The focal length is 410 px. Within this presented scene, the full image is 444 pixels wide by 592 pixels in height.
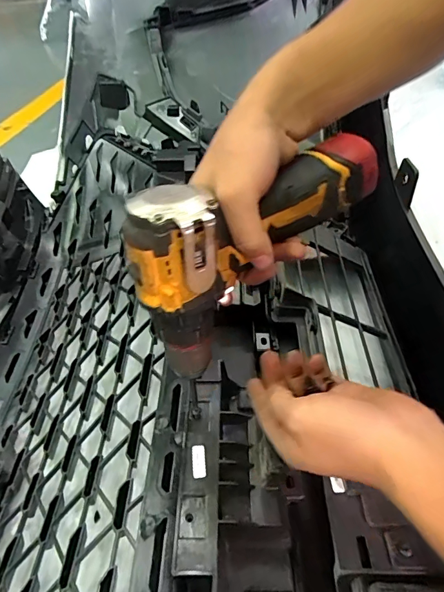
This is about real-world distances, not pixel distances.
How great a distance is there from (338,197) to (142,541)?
1.015 feet

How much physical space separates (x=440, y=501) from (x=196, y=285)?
0.183m

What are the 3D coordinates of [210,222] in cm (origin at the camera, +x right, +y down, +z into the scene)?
(-0.7, -4.5, 25.1)

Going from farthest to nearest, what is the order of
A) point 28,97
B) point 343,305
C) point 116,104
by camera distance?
point 28,97 > point 116,104 > point 343,305

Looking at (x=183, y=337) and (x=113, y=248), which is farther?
(x=113, y=248)

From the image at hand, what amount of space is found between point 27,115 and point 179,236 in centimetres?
146.1

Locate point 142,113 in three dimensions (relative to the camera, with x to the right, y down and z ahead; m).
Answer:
(-0.153, -0.354, 0.801)

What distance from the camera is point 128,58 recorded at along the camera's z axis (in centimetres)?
83.9

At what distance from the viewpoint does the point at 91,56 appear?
0.822m

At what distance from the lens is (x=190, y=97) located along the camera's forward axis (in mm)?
784

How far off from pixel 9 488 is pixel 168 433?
0.578 ft

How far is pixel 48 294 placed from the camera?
2.053ft

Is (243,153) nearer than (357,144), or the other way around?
(243,153)

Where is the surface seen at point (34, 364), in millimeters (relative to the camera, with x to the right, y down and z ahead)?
(-249, 90, 550)

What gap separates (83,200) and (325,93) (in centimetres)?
51.5

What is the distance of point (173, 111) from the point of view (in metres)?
0.762

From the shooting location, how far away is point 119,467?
0.450m

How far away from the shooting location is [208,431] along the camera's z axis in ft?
1.246

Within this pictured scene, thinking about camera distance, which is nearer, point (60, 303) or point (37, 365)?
point (37, 365)

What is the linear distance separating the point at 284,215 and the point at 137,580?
0.291 m

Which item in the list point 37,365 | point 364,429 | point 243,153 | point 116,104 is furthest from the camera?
point 116,104

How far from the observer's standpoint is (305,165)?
31.5 centimetres

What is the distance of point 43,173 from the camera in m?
1.139
